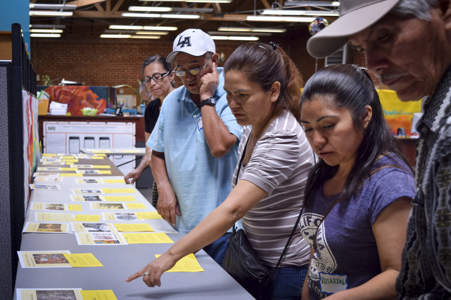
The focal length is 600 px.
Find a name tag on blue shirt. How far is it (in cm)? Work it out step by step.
Position in the image: (332, 282)
Endpoints: (319, 282), (347, 283)
Size in pixels = sqrt((347 - 319)^2 + (283 - 282)^2) = 28 px
Real size ≈ 8.4 cm
Distance = focal length * real size / size in pixels = 600 * 8.4 / 28 = 180.0 cm
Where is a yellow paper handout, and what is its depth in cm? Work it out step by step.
Position in the image: (147, 238)
Endpoints: (123, 237), (173, 240)
Size in pixels = sqrt((173 - 123)^2 + (240 - 237)^2) = 50 px
Real size ≈ 19.7 cm
Distance = focal length * real size / size in pixels = 600 * 19.7 / 50 = 236.4 cm
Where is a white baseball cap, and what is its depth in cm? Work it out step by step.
Position in the image: (192, 44)
Endpoints: (172, 48), (212, 40)
Size in pixels = sqrt((212 - 172)^2 + (48 - 40)^2) = 41 px
Real size ≈ 16.8 cm
Distance = focal length * real size / size in pixels = 600 * 16.8 / 41 = 245.9 cm
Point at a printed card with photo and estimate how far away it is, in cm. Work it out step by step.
Position in the image: (43, 259)
Endpoints: (19, 258), (67, 259)
Size in pixels = sqrt((67 - 19)^2 + (259 - 258)^2) = 48 px
Real size ≈ 16.8 cm
Distance = focal length * real size / size in pixels = 600 * 16.8 / 48 = 210.0 cm
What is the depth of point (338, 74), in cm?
182.6
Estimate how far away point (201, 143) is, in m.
2.445
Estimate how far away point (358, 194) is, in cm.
175.3
